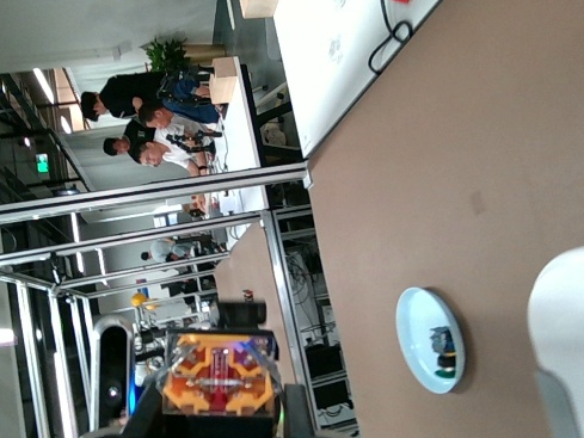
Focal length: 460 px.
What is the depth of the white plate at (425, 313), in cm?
77.8
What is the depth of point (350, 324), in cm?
118.9
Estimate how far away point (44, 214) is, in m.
1.18
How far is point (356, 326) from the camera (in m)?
1.16
